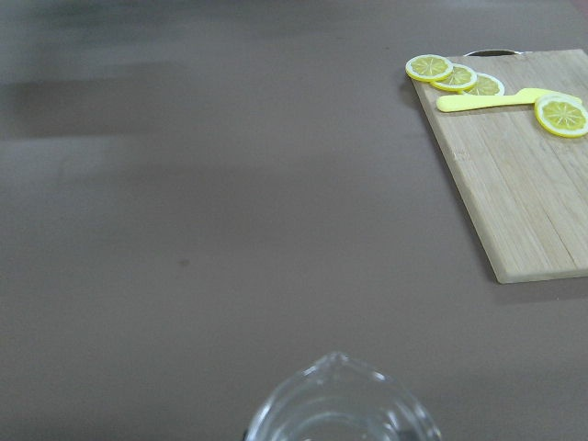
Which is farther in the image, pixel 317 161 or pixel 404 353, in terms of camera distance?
pixel 317 161

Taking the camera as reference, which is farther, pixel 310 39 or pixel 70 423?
pixel 310 39

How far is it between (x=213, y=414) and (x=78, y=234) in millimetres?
221

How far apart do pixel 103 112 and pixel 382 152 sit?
34.4 cm

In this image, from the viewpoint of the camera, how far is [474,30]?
636mm

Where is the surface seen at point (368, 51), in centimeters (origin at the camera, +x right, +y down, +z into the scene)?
(10.5, -23.8, 60.4)

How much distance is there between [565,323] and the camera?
351 millimetres

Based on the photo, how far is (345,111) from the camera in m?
0.522

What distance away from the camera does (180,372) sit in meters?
0.329

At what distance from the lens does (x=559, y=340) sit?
1.125 feet

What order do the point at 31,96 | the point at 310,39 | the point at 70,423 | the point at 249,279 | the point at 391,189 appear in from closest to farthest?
the point at 70,423 → the point at 249,279 → the point at 391,189 → the point at 31,96 → the point at 310,39

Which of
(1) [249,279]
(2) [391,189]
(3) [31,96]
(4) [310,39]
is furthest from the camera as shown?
(4) [310,39]

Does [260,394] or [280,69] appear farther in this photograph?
[280,69]

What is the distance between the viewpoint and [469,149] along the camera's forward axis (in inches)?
17.94

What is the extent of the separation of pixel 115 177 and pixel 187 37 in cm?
28.8

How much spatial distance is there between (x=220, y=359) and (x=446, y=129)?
34.1 cm

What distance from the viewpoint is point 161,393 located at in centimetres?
32.0

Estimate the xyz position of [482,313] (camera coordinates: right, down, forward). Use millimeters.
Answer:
(158, 80, 358)

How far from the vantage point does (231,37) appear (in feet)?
2.069

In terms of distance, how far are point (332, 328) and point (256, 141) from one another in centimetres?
24.1

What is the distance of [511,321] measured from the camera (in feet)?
1.160

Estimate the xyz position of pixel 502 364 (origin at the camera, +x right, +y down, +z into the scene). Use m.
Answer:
(0.162, 0.114, 0.332)

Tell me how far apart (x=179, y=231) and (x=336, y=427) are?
23.0 cm
